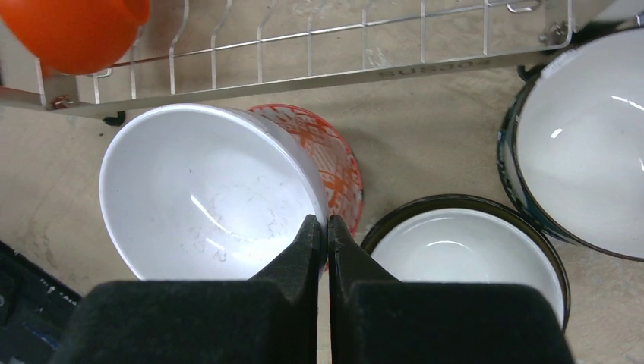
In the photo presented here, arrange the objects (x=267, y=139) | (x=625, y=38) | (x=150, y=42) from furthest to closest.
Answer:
(x=150, y=42) > (x=625, y=38) > (x=267, y=139)

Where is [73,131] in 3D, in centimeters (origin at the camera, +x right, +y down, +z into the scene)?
(-27.3, -6.0, 34.9)

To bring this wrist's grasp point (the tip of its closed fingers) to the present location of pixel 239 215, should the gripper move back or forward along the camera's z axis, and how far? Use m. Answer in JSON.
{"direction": "forward", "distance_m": 0.030}

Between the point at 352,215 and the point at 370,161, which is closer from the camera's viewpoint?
the point at 352,215

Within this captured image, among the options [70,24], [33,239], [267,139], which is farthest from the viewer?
[33,239]

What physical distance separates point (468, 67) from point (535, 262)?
0.121 metres

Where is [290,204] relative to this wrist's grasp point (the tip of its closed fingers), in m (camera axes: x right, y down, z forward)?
(-0.018, -0.006, 0.022)

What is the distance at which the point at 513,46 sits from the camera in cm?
24.2

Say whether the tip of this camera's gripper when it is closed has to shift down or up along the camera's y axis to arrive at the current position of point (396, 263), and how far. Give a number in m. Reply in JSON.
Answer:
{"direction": "down", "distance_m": 0.036}

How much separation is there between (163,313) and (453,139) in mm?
259

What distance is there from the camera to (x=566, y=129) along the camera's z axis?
0.638ft

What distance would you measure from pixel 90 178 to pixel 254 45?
22.9 cm

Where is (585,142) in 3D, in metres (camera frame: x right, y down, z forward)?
(0.154, -0.027, 0.195)

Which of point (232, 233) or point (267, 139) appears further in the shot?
point (232, 233)

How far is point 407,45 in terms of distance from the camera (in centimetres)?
26.1

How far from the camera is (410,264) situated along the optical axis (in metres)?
0.229

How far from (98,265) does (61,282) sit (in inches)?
2.42

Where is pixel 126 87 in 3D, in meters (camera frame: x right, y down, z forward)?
(-0.203, -0.101, 0.328)

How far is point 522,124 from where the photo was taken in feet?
0.558

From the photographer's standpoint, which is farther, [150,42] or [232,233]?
[150,42]

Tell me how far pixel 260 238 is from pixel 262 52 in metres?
0.185

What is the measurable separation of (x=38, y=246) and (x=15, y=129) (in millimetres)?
135

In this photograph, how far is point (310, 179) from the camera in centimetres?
12.8

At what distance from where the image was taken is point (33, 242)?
37.8 centimetres

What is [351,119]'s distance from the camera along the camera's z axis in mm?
277

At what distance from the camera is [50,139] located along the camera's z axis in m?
0.358

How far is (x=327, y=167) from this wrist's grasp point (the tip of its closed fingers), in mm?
48
